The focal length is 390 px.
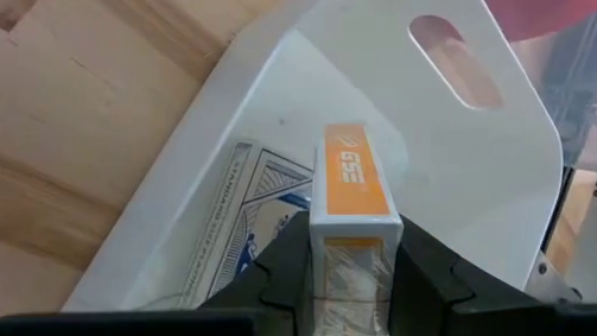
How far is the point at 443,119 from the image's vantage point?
0.18m

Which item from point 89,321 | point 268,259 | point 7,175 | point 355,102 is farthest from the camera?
point 355,102

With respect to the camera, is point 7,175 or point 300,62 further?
point 300,62

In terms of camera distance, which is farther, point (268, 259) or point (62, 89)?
point (62, 89)

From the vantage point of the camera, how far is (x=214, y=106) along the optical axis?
4.86 inches

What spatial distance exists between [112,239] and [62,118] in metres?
0.04

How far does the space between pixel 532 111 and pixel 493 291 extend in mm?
126

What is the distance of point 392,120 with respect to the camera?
0.637 ft

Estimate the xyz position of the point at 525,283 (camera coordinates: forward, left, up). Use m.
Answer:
(0.164, -0.099, -0.050)

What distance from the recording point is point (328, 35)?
0.16 m

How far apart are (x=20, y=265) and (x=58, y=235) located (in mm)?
13

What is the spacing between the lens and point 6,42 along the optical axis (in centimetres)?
11.9

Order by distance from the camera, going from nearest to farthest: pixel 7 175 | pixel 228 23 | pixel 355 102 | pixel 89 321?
1. pixel 89 321
2. pixel 7 175
3. pixel 228 23
4. pixel 355 102

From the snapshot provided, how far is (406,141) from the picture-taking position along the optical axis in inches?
7.82

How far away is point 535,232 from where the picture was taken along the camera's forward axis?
0.546ft

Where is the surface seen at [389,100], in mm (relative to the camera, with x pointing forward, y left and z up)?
(186, -44, 33)

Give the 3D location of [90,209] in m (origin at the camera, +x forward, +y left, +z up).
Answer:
(0.136, 0.071, -0.014)

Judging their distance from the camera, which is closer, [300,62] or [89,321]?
[89,321]

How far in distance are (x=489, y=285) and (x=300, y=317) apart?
0.107 ft

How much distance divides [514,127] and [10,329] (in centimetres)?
18.4

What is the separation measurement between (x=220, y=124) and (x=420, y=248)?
63mm

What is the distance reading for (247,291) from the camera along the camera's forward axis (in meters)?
0.06

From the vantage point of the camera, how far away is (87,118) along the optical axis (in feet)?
0.43
